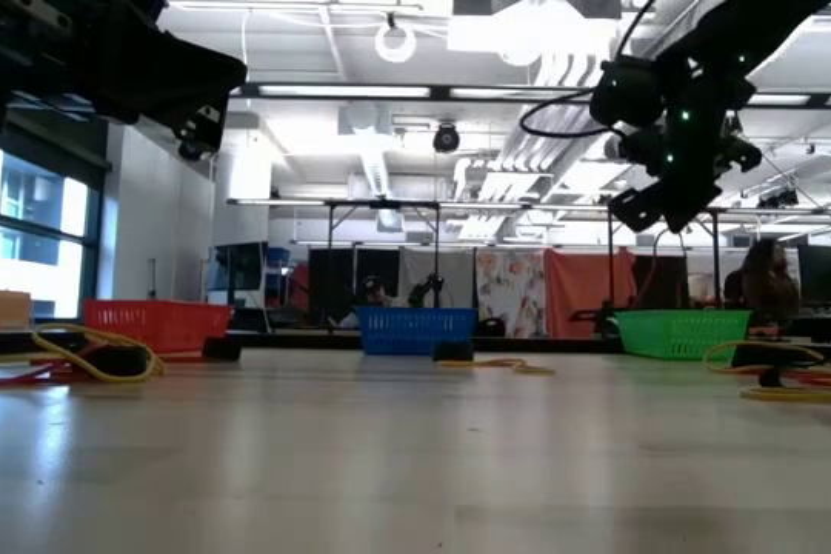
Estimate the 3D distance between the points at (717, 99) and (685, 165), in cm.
8.1
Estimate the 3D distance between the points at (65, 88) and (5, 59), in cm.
6.0
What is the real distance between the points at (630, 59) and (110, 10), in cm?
50.2
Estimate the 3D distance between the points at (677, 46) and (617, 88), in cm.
6.7
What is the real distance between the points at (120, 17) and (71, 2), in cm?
3.6
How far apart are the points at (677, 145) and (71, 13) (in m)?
0.54
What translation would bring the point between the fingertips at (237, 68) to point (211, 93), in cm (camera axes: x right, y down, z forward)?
-2.0, 1.1, 1.0
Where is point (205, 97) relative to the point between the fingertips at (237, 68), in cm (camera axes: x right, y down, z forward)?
-2.5, 1.2, 1.4
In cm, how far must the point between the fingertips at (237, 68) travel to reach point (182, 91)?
3.6
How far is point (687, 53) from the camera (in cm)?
49.7
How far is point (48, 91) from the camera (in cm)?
31.5
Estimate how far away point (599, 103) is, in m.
0.56
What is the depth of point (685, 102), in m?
0.50
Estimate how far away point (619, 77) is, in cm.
54.5
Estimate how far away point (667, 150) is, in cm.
55.1
